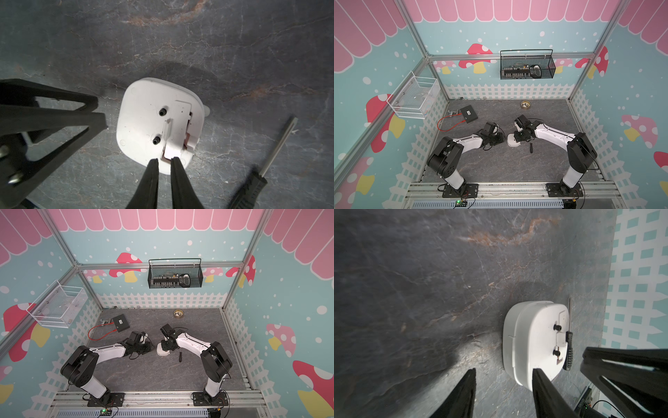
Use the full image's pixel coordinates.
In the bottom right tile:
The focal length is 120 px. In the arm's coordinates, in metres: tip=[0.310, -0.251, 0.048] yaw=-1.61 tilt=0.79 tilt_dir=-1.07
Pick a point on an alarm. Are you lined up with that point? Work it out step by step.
Alarm: pixel (532, 339)
Going straight down, the gripper lands at: (481, 360)
Gap right in the image ≈ 0.033 m
Gap up in the image ≈ 0.023 m
Image right, in the arm's axes = (cos(yaw), sin(yaw)) = (cos(-1.61), sin(-1.61)) = (-0.039, -0.999)
Image up, in the arm's axes = (-sin(yaw), cos(yaw)) = (0.999, -0.039)
Move = gap right × image right + gap up × image up = 0.033 × (-0.039, -0.999) + 0.023 × (0.999, -0.039) = (0.022, -0.034) m
Target = tip + move = (0.310, -0.251) + (0.022, -0.034) = (0.332, -0.285) m
Distance to move = √(0.022² + (-0.034)²) = 0.040 m
Lined up (within 0.02 m)? 0.040 ≥ 0.02, so no
